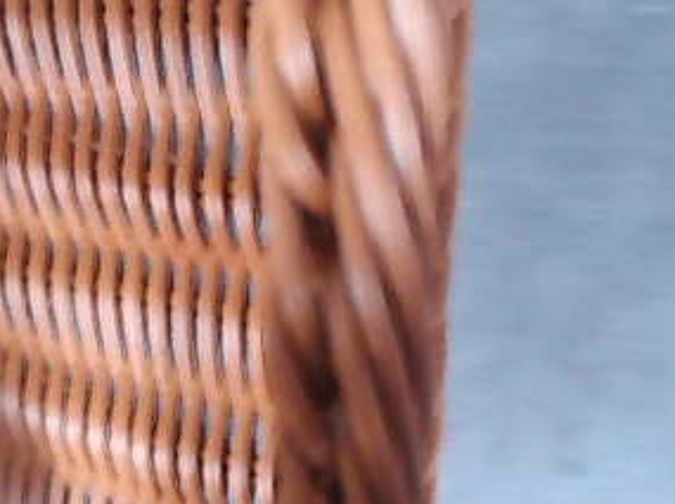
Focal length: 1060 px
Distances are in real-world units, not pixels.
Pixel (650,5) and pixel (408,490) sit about 201 millimeters from each other.
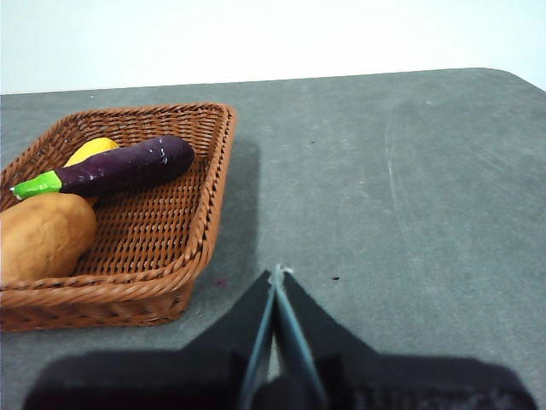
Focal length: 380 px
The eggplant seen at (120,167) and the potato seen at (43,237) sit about 99 millimeters from each other.
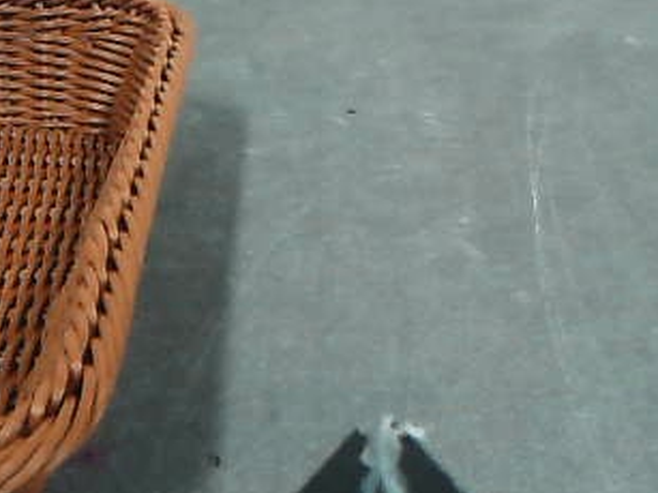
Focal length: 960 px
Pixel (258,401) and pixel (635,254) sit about 181 millimeters from each other.
